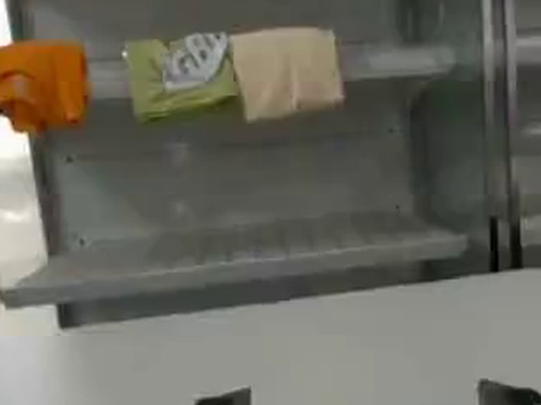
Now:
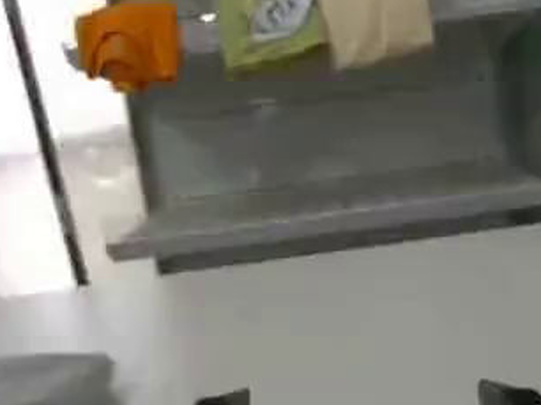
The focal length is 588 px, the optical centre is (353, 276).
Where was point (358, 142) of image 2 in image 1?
[271, 190]
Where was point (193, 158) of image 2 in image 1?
[100, 201]
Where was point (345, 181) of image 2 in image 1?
[257, 229]
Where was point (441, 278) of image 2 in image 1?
[336, 333]
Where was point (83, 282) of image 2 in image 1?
out of view
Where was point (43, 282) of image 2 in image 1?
out of view
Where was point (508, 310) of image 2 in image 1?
[396, 367]
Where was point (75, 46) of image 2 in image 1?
out of view
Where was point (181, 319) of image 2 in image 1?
[66, 376]
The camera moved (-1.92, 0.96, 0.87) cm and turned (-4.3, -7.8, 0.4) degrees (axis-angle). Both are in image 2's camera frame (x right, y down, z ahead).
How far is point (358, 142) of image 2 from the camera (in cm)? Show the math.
Same point in image 1: (271, 190)
Lens distortion: small
Without the rotation = (271, 190) rotated by (4.3, 7.8, -0.4) degrees = (350, 146)
Shift in x = 350 - 358 = -8 px, too small to triangulate
Estimated depth ≈ 147.1 cm
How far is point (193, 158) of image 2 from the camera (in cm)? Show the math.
Same point in image 1: (100, 201)
Lens distortion: small
Without the rotation = (100, 201) rotated by (4.3, 7.8, -0.4) degrees = (187, 162)
Shift in x = 187 - 193 = -6 px, too small to triangulate
Estimated depth ≈ 147.7 cm
